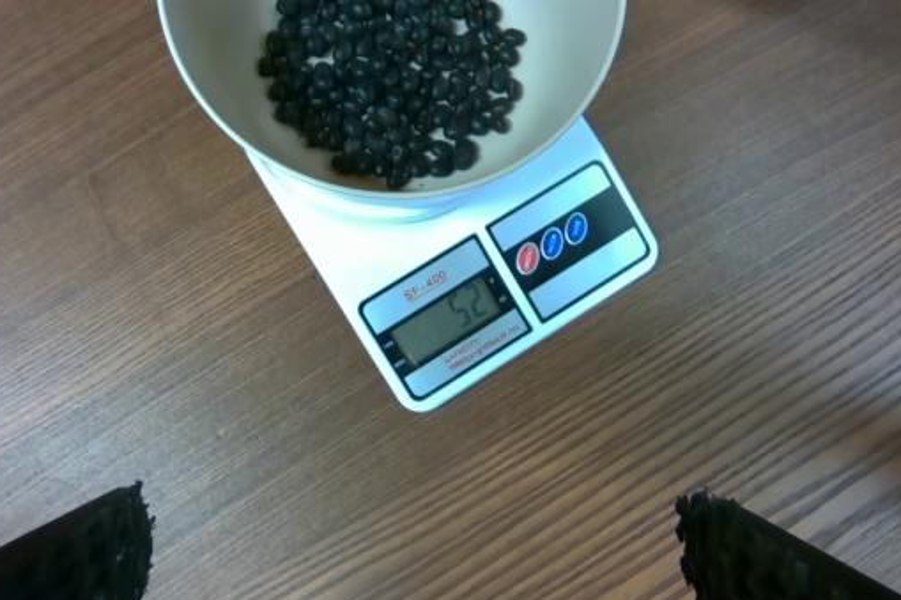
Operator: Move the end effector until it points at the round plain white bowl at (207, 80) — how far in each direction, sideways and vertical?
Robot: left by 8.2 centimeters, up by 5.9 centimeters
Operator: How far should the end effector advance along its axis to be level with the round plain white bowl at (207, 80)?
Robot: about 15.7 centimeters
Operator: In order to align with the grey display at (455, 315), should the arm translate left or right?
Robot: right
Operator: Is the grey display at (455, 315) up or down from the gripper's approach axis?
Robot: down
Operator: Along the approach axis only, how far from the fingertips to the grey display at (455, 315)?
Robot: about 18.1 centimeters
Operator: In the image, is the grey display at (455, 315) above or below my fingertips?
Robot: above
